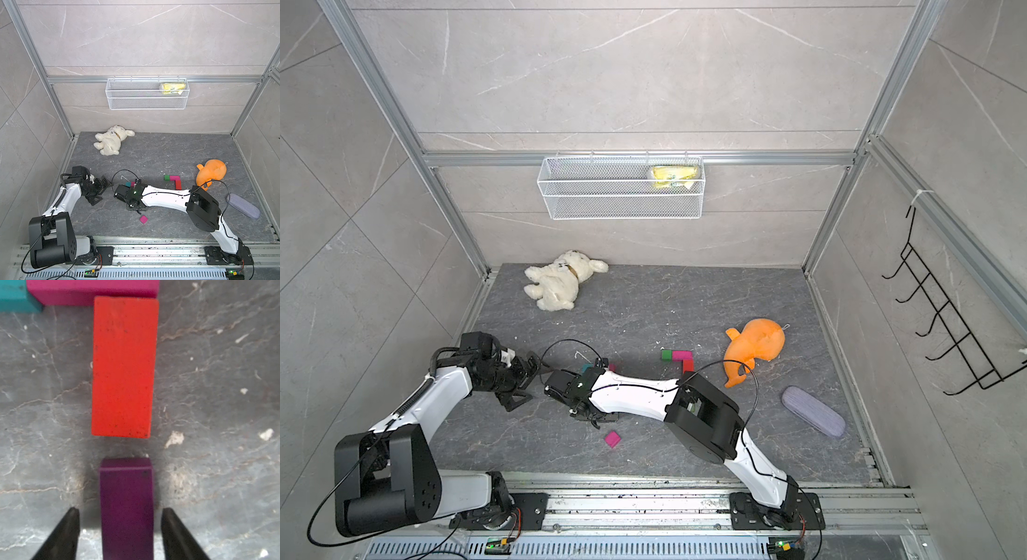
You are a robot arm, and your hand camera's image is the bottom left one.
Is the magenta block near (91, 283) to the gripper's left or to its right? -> left
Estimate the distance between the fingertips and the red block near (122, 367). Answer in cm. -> 7.4 cm
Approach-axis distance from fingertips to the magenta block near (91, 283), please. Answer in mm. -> 30 mm
